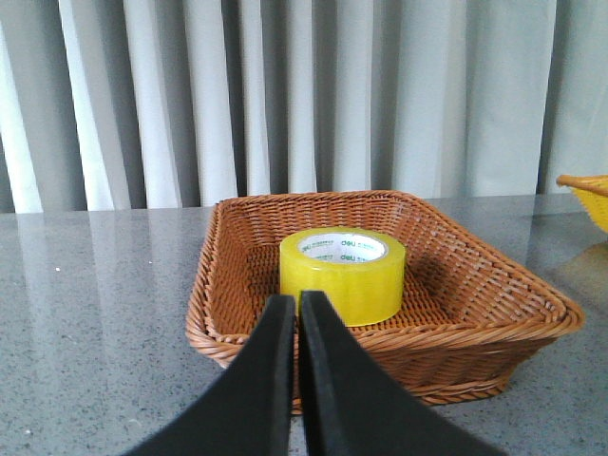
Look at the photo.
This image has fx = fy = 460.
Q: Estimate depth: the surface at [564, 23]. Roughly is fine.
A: 71 cm.
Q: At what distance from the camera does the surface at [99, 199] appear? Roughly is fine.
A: 74 cm.
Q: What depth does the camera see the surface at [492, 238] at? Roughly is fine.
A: 61 cm.
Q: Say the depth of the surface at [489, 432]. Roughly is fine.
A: 28 cm.
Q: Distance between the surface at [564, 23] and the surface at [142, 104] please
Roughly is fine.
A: 65 cm.
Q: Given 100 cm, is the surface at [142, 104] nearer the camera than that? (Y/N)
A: Y.
